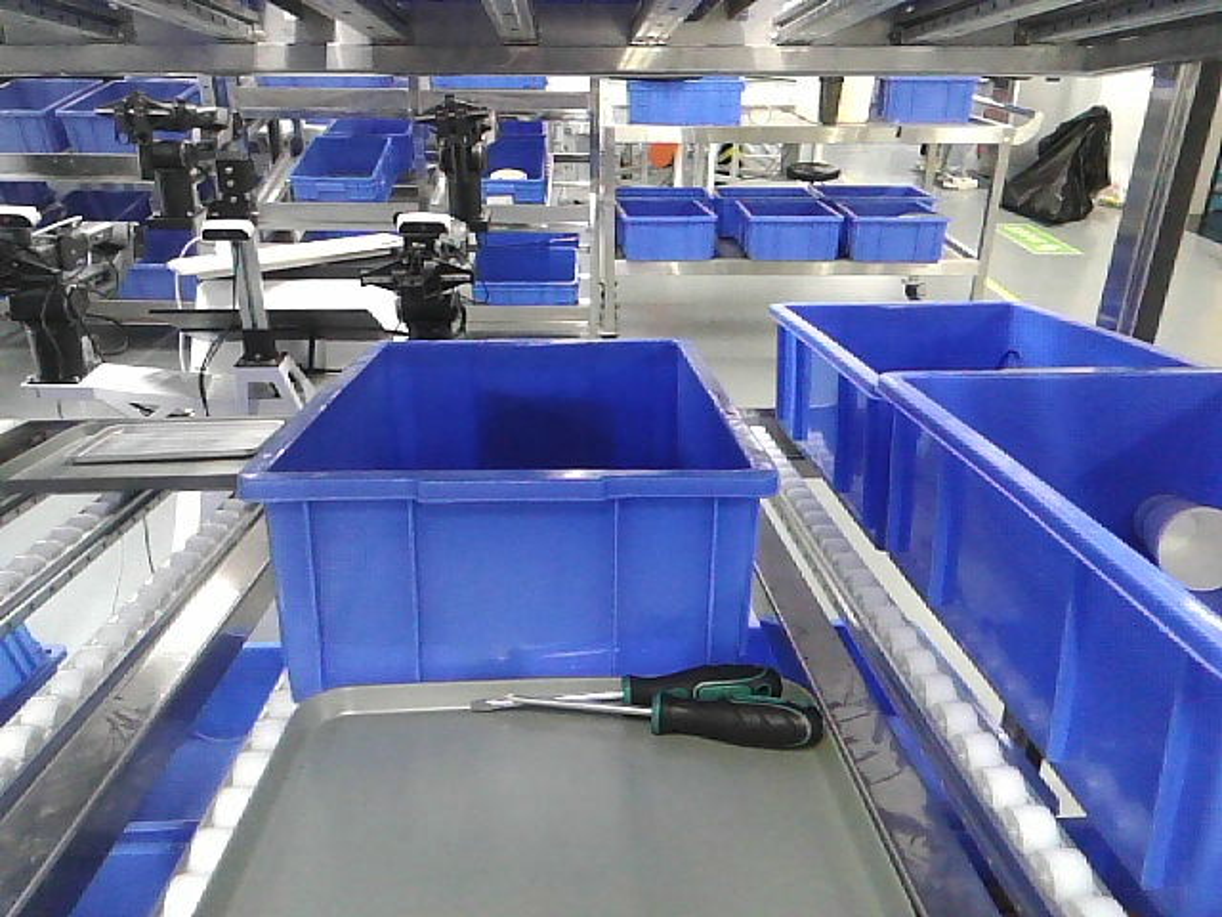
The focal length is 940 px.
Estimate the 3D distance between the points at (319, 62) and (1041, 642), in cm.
98.2
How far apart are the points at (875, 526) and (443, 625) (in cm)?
46.3
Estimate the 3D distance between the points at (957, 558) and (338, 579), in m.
0.460
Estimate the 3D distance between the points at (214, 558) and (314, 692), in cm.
35.7
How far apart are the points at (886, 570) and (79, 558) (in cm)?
80.3
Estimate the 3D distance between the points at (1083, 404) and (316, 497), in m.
0.667
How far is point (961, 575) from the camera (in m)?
0.717
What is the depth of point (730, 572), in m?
0.645
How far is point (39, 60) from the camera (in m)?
1.064
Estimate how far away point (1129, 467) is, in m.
0.867
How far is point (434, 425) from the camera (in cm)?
106.0
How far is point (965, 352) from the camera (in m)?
1.327
